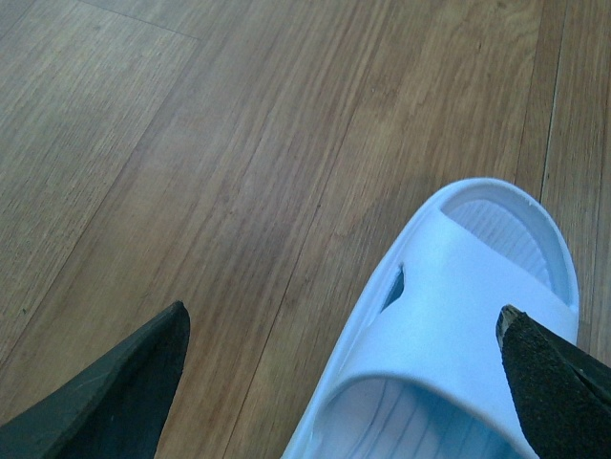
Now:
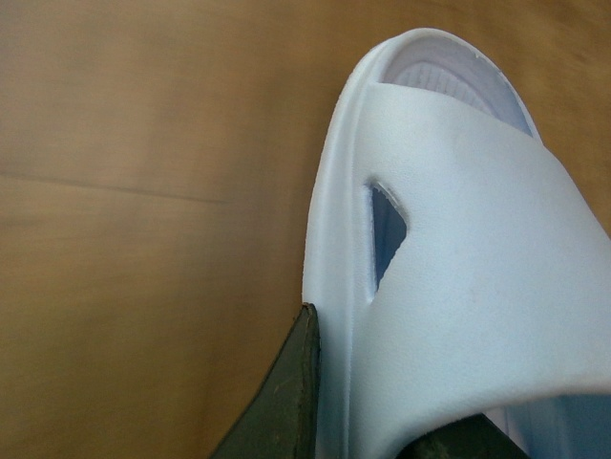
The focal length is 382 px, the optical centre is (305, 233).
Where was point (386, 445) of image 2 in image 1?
on the gripper
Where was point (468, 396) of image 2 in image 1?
moved
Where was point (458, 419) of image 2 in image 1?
on the gripper
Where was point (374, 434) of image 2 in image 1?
on the gripper
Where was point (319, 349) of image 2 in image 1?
on the gripper
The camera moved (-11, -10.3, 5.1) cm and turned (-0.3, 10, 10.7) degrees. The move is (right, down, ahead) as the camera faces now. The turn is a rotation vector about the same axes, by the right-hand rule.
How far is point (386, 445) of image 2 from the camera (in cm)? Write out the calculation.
In image 1: it moves with the camera, so can't triangulate
Depth by eye ≈ 6.3 cm
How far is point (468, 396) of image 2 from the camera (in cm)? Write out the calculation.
In image 1: it moved, so can't triangulate
Depth by eye ≈ 6.0 cm
